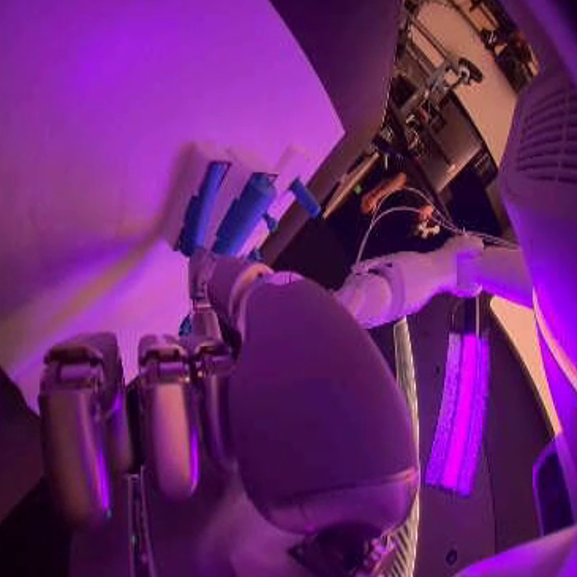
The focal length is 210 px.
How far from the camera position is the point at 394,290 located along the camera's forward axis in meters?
0.433

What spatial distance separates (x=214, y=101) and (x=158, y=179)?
4.0cm

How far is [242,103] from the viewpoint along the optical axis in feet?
0.320

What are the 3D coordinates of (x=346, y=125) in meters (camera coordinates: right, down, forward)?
(0.093, -0.194, 0.284)

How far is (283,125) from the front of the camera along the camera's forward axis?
0.484ft

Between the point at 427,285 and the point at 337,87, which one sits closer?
the point at 337,87

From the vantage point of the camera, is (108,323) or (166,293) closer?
(108,323)

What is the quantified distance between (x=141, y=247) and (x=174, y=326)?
201 mm

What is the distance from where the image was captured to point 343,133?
0.299 meters

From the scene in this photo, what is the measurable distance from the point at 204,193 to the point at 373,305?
1.236 feet

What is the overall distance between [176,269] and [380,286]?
0.378 m

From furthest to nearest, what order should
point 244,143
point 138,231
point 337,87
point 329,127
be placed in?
point 329,127 → point 337,87 → point 244,143 → point 138,231

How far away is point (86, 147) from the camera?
44mm

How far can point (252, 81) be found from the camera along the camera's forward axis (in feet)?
0.297

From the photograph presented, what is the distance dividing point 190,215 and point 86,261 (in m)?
0.059

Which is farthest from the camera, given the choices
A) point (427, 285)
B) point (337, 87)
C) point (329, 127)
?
point (427, 285)

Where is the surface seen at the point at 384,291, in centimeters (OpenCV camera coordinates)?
(20.0, 0.2, 42.2)

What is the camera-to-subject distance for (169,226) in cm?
11.4

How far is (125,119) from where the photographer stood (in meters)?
0.052

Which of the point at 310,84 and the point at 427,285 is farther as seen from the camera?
the point at 427,285

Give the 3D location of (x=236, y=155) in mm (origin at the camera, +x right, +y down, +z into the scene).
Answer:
(-29, -64, 115)

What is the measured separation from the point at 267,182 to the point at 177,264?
9.3 cm

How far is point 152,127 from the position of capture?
0.211 ft
